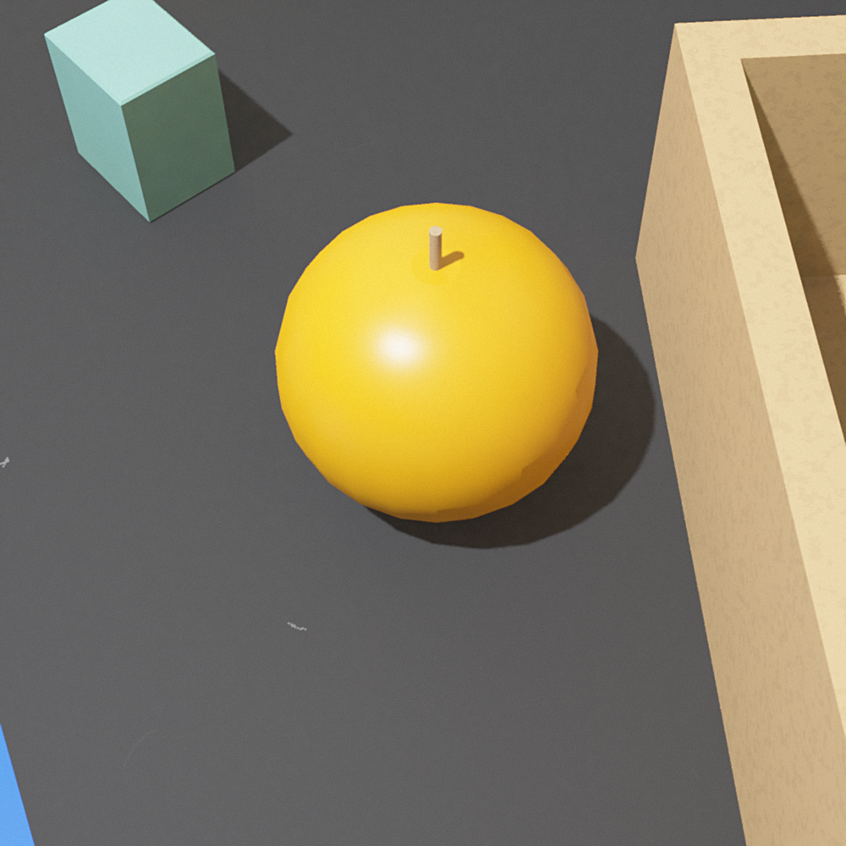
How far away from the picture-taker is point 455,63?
1.334 ft

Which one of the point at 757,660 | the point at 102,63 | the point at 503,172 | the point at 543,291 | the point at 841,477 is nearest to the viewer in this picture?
the point at 841,477

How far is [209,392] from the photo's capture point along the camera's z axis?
1.121 ft

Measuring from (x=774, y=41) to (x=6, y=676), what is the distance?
21.0 cm

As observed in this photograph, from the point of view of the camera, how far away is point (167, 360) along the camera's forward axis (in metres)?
0.35

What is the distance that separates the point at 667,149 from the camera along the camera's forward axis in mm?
317

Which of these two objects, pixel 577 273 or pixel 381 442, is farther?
pixel 577 273

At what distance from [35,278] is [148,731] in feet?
0.42

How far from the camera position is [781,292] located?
0.26 meters

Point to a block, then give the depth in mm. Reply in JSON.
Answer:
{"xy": [143, 102], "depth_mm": 343}

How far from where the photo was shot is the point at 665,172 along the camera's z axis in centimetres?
32.1

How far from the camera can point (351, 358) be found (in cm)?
27.7

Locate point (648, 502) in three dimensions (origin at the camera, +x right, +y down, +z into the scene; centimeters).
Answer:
(5.1, 1.8, 32.3)

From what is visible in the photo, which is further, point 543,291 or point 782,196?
point 782,196

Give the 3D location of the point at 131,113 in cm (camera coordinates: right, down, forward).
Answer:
(-7.0, -7.4, 34.3)

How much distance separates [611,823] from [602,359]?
11.5 centimetres

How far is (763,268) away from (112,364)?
162 millimetres

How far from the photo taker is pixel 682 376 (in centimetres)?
31.5
